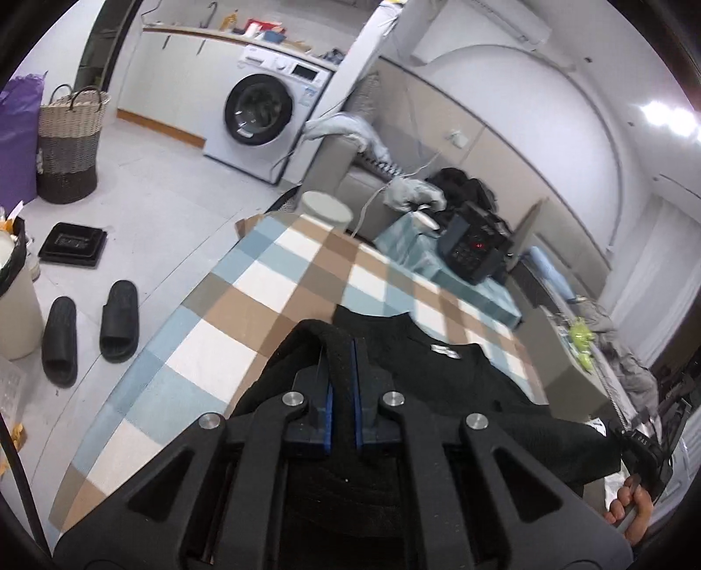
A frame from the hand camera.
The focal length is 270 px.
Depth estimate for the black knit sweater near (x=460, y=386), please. about 14.8 inches
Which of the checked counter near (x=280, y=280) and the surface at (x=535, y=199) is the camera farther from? the surface at (x=535, y=199)
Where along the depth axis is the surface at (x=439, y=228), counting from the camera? about 55.9 inches
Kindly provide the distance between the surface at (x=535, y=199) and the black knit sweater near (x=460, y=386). about 128.9 inches
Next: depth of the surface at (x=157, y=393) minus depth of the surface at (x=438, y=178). about -76.4 inches
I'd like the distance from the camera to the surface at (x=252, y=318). about 12.4 inches
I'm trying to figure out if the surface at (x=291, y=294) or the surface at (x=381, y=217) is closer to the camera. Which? the surface at (x=291, y=294)
